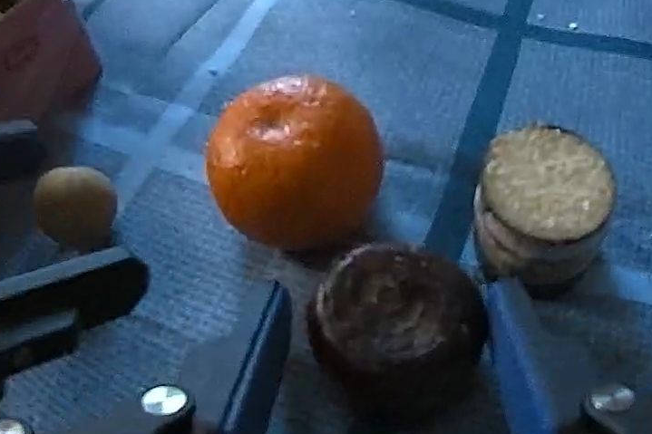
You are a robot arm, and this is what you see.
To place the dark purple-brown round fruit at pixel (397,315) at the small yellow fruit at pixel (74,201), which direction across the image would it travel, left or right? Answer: Left
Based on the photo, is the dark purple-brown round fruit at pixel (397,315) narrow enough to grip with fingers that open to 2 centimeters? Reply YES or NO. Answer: NO
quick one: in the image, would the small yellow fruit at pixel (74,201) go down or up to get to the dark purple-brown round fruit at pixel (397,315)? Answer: Down
